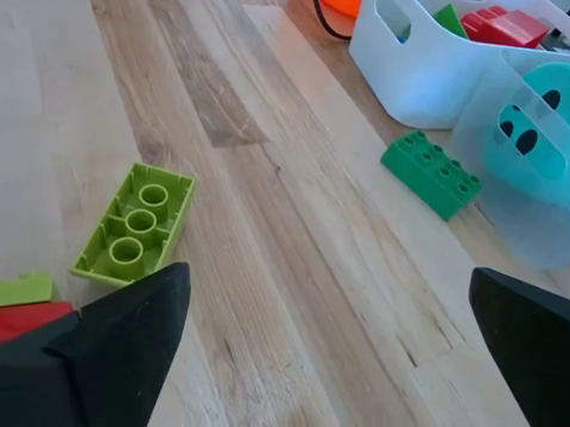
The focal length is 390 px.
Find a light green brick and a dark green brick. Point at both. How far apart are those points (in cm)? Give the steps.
Light green brick: pixel (135, 225), depth ~ 17.7 cm
Dark green brick: pixel (430, 172), depth ~ 25.8 cm
Offset in the image plane ~ 16.7 cm
Depth offset = 25.8 - 17.7 = 8.1 cm
Straight-line distance = sqrt(offset in the image plane**2 + depth offset**2) = sqrt(16.7**2 + 8.1**2) = 18.6 cm
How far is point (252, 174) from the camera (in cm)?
23.8
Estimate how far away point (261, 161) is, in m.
0.25
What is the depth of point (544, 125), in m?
0.23
